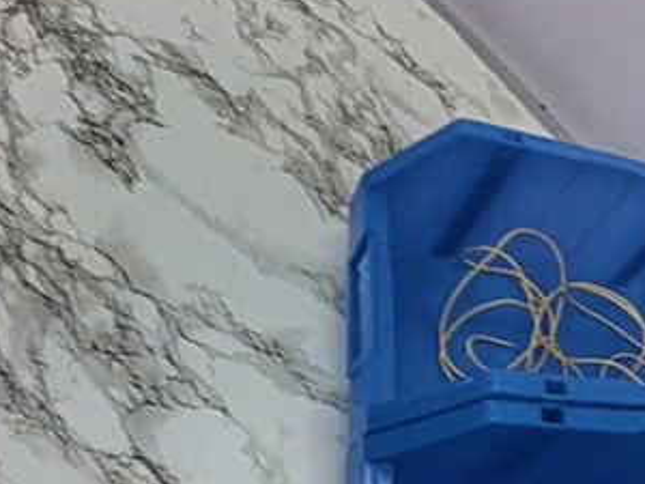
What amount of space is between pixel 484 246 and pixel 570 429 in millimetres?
169

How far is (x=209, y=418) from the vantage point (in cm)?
37.5

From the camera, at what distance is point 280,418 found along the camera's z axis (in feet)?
1.265

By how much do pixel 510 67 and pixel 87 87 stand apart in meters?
0.347

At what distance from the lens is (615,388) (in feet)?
1.010

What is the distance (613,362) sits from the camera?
450 mm

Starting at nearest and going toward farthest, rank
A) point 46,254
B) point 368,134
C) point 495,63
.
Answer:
point 46,254 < point 368,134 < point 495,63

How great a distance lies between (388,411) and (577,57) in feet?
1.194

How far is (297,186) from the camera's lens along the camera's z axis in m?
0.475

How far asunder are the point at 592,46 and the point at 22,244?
435mm

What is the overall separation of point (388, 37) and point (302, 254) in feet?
0.758

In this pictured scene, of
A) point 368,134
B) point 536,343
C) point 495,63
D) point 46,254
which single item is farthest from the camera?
point 495,63

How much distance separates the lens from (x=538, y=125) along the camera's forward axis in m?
0.575

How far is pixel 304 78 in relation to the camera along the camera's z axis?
0.531 m

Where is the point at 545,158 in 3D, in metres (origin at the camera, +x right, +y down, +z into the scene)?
(0.120, -0.045, 0.387)

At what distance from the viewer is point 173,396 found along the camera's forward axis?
0.376 meters

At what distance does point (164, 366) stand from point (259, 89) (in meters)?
0.221

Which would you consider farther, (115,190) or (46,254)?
(115,190)

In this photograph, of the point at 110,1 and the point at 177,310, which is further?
the point at 110,1

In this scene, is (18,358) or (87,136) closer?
(18,358)

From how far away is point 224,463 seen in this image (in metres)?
0.364

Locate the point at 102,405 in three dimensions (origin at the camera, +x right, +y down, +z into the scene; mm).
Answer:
(-112, 84, 363)

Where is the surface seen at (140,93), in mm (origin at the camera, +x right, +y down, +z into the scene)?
(-122, -100, 485)
